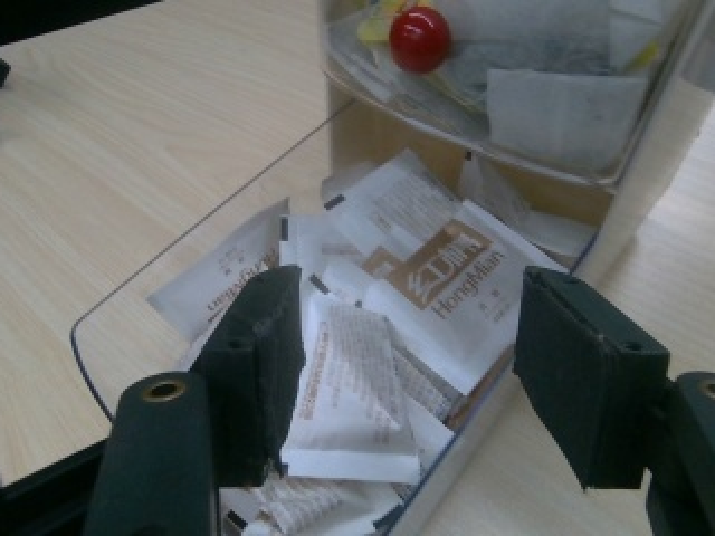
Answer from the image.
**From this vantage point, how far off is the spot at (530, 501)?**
About 0.179 meters from the camera.

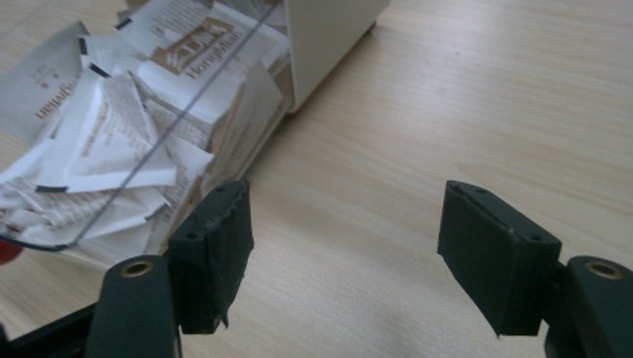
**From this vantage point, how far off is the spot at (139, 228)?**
About 0.132 meters from the camera.

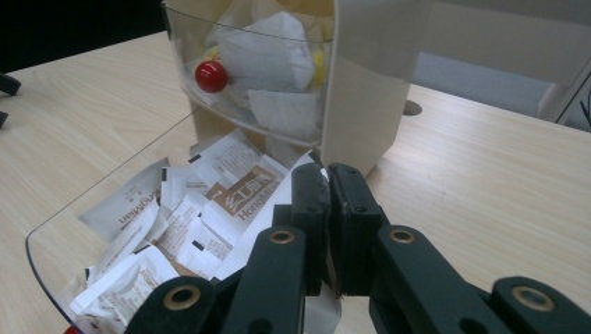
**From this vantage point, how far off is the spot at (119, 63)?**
About 0.506 meters from the camera.

